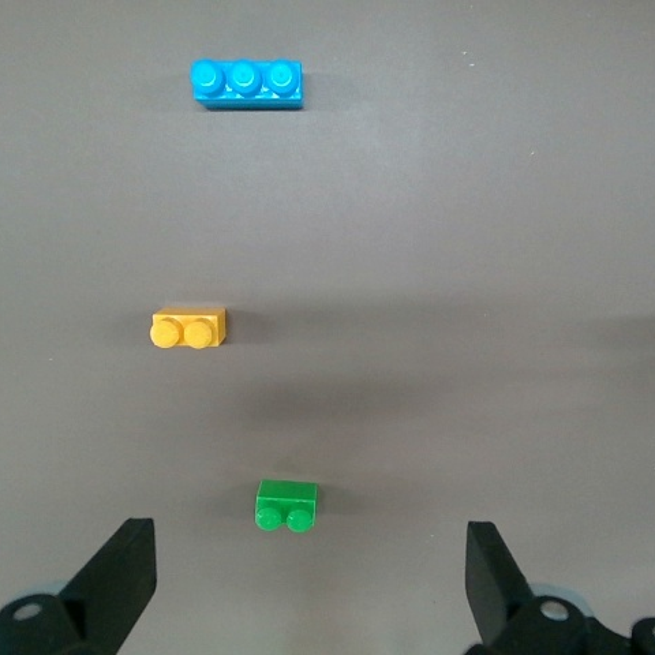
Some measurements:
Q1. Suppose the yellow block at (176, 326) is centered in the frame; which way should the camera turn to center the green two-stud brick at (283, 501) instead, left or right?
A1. Right

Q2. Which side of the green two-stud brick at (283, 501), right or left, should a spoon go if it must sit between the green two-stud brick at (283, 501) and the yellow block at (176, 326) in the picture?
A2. Left

